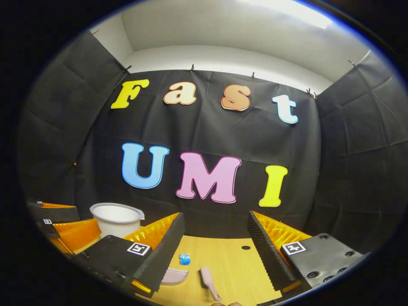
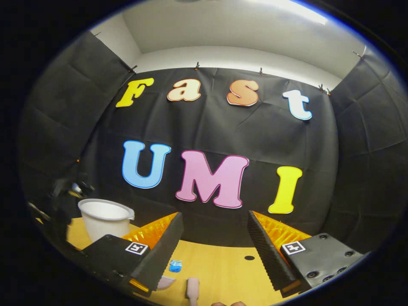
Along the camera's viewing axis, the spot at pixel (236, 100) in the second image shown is 0.734 m out.
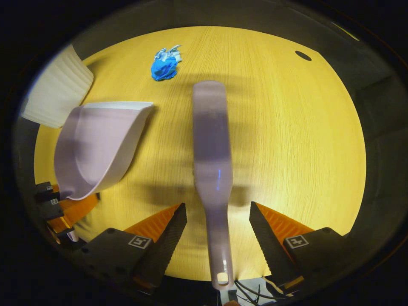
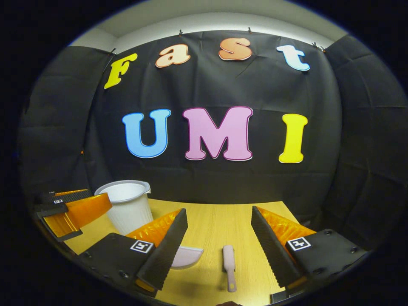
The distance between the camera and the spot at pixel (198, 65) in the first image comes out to 0.953 m.
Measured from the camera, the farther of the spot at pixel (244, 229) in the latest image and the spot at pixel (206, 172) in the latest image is the spot at pixel (206, 172) in the latest image.
